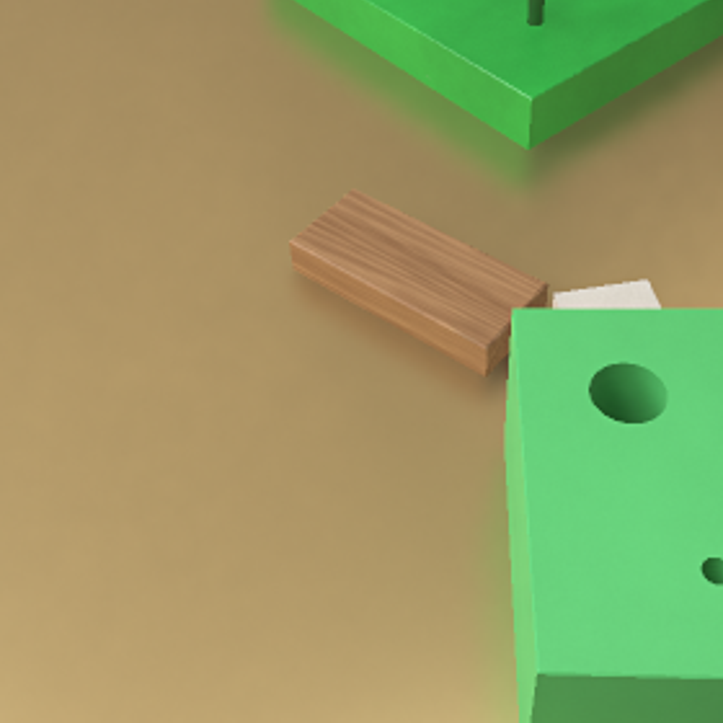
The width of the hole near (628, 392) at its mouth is 0.020 m.
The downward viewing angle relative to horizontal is 50 deg.
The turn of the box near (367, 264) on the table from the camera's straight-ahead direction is 46 deg.
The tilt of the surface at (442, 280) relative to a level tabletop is 0 deg.
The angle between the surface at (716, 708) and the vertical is 0 deg.
